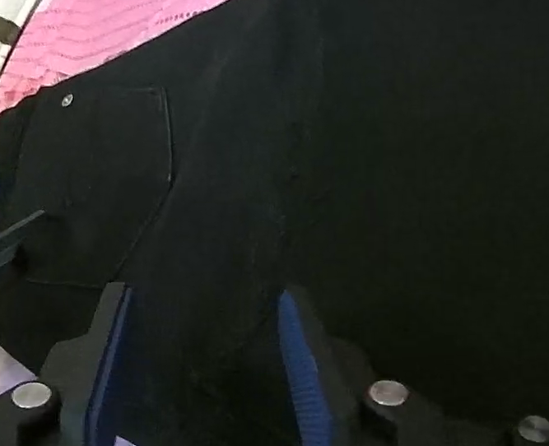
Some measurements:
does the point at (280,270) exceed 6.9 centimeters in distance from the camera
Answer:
Yes
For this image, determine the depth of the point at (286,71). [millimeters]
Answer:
That's 196 millimeters.
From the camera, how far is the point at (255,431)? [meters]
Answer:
Estimated at 0.149 meters.
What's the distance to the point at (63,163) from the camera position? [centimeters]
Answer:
It's roughly 29.0 centimeters from the lens.
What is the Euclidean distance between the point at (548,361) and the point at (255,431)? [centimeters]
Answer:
Straight line: 8.9 centimeters.
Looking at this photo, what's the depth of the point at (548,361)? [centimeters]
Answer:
About 10.5 centimeters.
